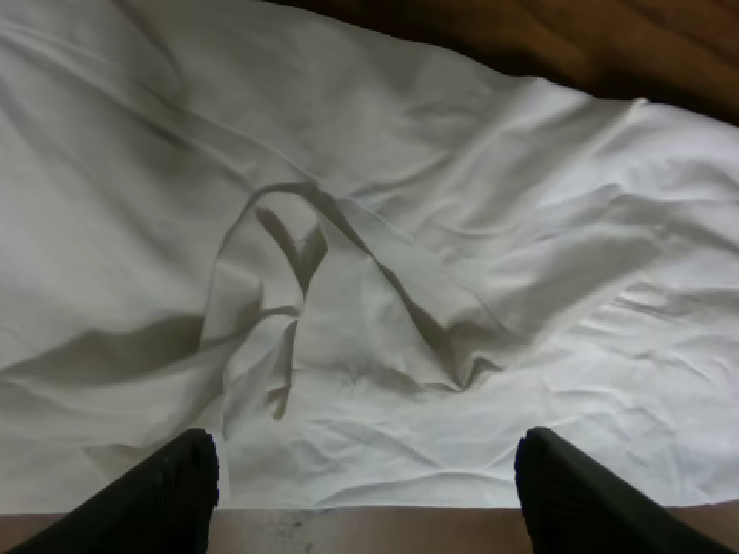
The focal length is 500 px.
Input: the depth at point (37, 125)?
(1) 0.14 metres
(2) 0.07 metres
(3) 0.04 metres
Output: 1
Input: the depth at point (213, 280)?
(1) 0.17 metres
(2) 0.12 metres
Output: 1
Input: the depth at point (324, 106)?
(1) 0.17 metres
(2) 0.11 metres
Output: 1
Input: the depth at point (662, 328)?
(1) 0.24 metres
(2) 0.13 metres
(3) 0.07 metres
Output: 1
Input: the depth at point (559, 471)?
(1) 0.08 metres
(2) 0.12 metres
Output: 1
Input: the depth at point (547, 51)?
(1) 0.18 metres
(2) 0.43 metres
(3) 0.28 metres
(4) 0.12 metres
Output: 1
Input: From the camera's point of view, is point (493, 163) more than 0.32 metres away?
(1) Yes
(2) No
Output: 2
